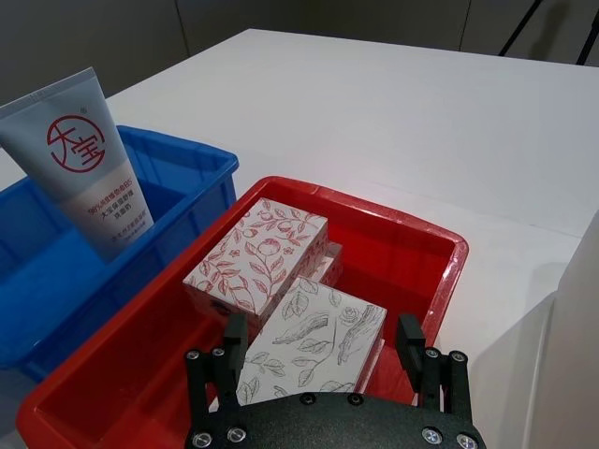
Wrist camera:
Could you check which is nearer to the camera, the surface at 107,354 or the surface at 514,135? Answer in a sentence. The surface at 107,354 is closer to the camera.
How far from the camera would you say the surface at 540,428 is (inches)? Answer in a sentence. It's 9.8 inches away.
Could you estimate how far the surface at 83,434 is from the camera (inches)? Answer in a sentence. The depth is 9.8 inches.
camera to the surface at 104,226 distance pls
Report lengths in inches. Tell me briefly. Depth: 12.1 inches.
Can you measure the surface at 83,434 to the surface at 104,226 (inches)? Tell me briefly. ~6.1 inches
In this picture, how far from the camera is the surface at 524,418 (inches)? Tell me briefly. Somewhere near 10.9 inches.
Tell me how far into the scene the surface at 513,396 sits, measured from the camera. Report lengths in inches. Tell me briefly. 11.4 inches or so.
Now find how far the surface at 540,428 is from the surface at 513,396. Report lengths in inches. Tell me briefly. Approximately 1.6 inches.
